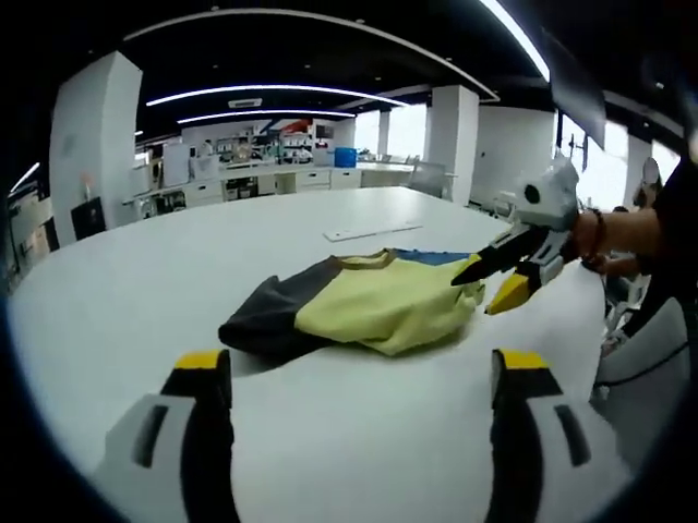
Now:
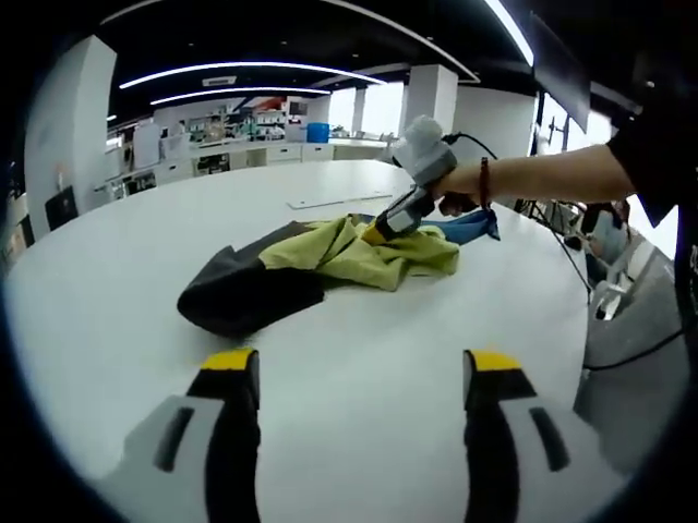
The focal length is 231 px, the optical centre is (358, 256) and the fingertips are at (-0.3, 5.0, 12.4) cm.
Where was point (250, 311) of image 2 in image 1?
[292, 343]
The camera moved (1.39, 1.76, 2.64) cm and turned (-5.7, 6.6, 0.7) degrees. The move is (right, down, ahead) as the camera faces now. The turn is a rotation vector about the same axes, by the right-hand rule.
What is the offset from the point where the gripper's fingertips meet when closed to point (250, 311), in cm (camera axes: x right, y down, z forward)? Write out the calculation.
Same point in image 1: (292, 343)
Lens distortion: too large to triangulate
Depth ≈ 20.3 cm
Right of the camera ≈ -10.5 cm
Down from the camera ≈ 5.3 cm
Offset = (right, down, depth) − fingertips = (-10.5, 5.3, 20.3) − (-0.3, 5.0, 12.4) = (-10.2, 0.3, 7.9) cm
Would closing now pinch that exact spot? no
